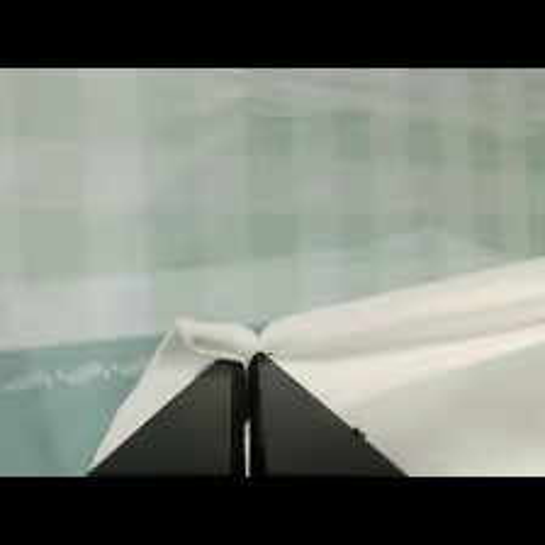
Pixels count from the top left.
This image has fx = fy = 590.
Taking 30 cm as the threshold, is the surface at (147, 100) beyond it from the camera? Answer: Yep.
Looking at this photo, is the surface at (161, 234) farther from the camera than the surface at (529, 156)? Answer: Nope.
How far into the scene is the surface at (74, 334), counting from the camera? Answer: 35.6 cm.
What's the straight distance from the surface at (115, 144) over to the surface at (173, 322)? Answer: 12.0 cm.
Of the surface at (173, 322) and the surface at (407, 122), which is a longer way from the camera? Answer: The surface at (407, 122).
